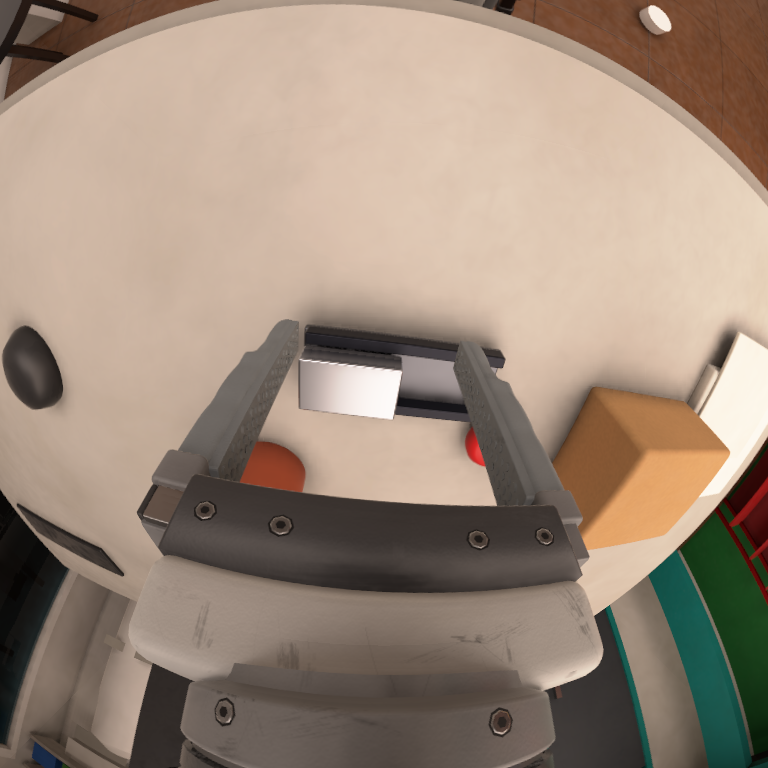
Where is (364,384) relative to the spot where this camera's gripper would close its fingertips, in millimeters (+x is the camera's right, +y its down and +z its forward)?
(-14, 20, 121)

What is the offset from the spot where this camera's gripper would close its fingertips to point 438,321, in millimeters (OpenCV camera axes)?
(57, -42, 155)

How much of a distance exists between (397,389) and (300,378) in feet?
0.280

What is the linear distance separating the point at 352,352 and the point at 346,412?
5.5cm

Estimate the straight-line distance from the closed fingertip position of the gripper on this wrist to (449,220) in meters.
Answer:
0.174

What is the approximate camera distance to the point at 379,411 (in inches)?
11.93

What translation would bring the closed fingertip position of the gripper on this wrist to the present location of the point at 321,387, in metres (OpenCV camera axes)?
(-0.052, 0.023, 0.122)

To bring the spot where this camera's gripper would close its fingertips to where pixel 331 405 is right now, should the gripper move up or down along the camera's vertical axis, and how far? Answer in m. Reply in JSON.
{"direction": "down", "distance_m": 0.039}

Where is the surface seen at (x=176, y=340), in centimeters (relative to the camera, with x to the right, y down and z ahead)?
(-23.9, -5.0, 33.0)

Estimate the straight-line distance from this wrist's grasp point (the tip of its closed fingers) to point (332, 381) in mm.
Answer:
128

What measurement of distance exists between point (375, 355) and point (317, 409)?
0.239 ft

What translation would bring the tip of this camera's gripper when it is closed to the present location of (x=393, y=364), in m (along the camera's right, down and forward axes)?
(0.011, 0.003, 0.121)

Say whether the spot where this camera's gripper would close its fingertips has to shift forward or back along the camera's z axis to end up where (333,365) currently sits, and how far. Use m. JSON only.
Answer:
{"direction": "forward", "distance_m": 0.111}

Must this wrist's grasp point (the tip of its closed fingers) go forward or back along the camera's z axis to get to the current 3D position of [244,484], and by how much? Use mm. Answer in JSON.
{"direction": "back", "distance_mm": 106}

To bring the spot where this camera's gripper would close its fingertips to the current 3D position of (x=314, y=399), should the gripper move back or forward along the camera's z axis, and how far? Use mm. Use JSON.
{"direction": "forward", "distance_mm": 129}

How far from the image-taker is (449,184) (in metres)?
0.252

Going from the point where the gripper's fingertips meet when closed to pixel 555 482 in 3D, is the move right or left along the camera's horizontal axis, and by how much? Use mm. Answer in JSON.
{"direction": "right", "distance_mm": 53}

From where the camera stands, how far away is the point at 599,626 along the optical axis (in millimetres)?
2083

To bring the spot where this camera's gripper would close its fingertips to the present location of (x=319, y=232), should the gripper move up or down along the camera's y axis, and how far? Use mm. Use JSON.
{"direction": "up", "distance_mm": 117}

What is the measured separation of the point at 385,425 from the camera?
39.1 centimetres
